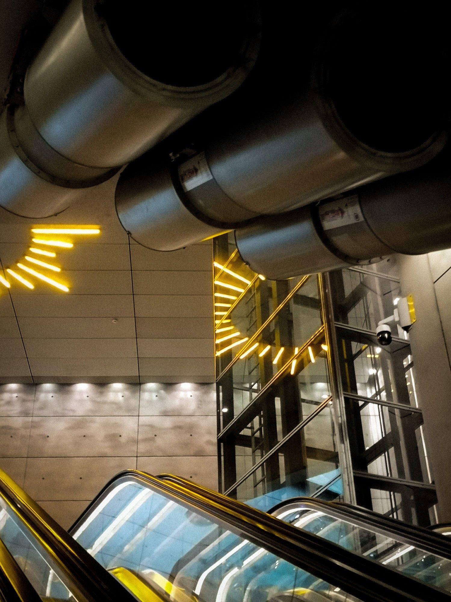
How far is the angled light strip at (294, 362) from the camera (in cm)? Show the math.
Edges: (296, 347), (292, 374)
Actual size ≈ 33.5 cm
Apparent size = √((296 - 292)² + (374 - 347)²) = 27 px
Focal length ≈ 570 px
Depth = focal length · actual size / apparent size = 570 · 33.5 / 27 = 707.2 cm
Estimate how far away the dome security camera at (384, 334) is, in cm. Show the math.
Edges: (382, 323), (385, 345)
Actual size ≈ 24.2 cm
Apparent size = √((385 - 382)² + (345 - 323)²) = 22 px
Depth = focal length · actual size / apparent size = 570 · 24.2 / 22 = 627.0 cm
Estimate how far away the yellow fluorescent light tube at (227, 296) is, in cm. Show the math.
Edges: (214, 294), (237, 298)
Actual size ≈ 36.5 cm
Apparent size = √((237 - 214)² + (298 - 294)²) = 23 px
Depth = focal length · actual size / apparent size = 570 · 36.5 / 23 = 904.6 cm
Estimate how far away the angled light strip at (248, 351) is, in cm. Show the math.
Edges: (240, 358), (258, 343)
Actual size ≈ 34.9 cm
Apparent size = √((258 - 240)² + (358 - 343)²) = 23 px
Depth = focal length · actual size / apparent size = 570 · 34.9 / 23 = 864.9 cm
